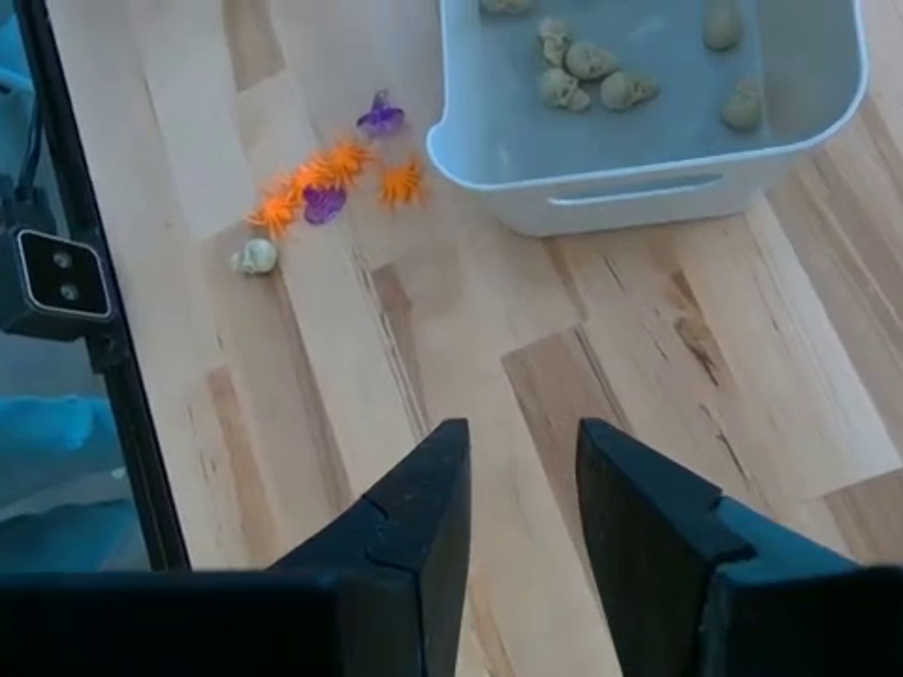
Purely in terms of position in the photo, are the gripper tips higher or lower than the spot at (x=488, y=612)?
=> In the photo, the gripper tips appear higher than the spot at (x=488, y=612).
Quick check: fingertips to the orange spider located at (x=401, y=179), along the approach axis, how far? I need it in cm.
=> Roughly 21.2 cm.
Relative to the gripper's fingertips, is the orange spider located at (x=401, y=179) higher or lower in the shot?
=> The orange spider located at (x=401, y=179) is higher in the shot.
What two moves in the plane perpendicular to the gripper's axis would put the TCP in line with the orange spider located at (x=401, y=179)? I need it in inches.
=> Shift 1.8 in to the left and 0.9 in up.
